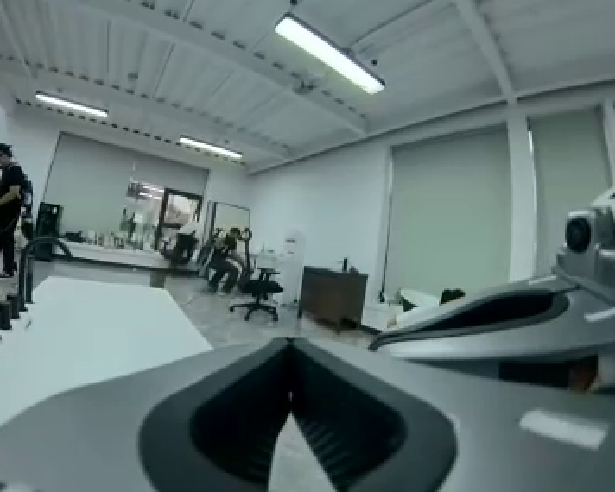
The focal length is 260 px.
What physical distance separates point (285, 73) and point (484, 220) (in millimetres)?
2707

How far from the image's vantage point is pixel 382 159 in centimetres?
349.0

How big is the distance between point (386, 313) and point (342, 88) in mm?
2794

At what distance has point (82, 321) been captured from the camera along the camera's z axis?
0.79 m

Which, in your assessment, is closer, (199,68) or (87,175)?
(199,68)

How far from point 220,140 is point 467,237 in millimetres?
4206

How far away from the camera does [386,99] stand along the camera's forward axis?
2.84 meters

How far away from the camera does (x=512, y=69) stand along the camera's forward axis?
188.6 centimetres

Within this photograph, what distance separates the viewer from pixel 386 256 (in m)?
3.44

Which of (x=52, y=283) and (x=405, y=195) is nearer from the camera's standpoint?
(x=52, y=283)

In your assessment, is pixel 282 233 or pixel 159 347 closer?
pixel 159 347

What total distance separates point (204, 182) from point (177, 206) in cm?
77.3

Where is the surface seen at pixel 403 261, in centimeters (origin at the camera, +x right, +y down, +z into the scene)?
(122.2, 20.9, 326.2)

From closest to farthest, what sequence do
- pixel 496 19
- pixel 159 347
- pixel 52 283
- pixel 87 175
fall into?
pixel 159 347, pixel 52 283, pixel 496 19, pixel 87 175

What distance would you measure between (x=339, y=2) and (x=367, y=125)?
76.84 inches

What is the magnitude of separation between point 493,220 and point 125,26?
14.317 feet

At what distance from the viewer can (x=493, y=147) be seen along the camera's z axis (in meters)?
2.49

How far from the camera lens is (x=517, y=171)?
220.6 centimetres

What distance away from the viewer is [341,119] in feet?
10.33

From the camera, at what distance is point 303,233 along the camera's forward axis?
454.0cm

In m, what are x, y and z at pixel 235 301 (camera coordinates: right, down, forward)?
(-1.106, 0.875, 3.955)

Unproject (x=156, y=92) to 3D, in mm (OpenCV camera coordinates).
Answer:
(-2183, -2208, 3040)

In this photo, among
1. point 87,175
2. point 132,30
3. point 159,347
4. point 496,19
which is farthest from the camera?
point 87,175
